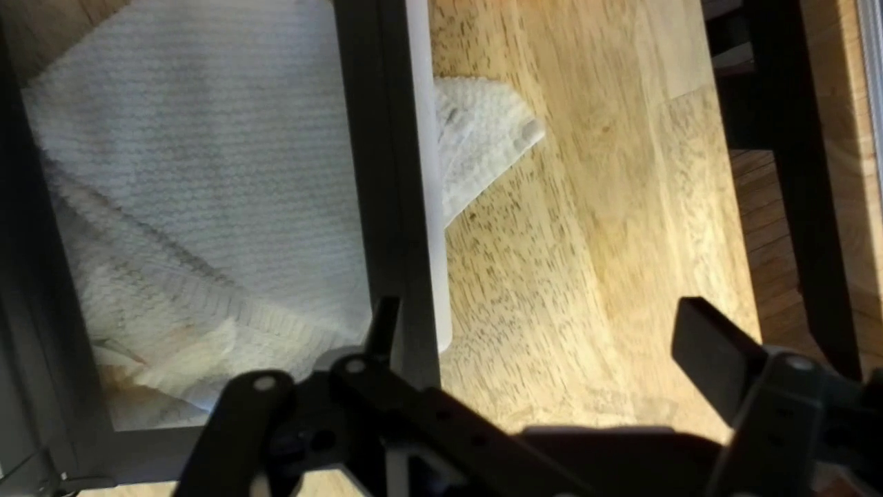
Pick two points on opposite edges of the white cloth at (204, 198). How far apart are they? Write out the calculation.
Real size: about 13.5 cm
Endpoints: (63, 237), (351, 159)
Size in the image = sqrt((351 - 63)^2 + (237 - 159)^2) = 298 px
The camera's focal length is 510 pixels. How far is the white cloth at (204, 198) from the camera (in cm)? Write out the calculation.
Depth = focal length * real size / size in the image = 510 * 13.5 / 298 = 23.1 cm
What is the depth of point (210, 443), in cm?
9.0
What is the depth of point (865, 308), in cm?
44.9
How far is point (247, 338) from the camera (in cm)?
26.2
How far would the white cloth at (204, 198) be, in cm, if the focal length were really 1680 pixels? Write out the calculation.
Depth = focal length * real size / size in the image = 1680 * 13.5 / 298 = 76.1 cm
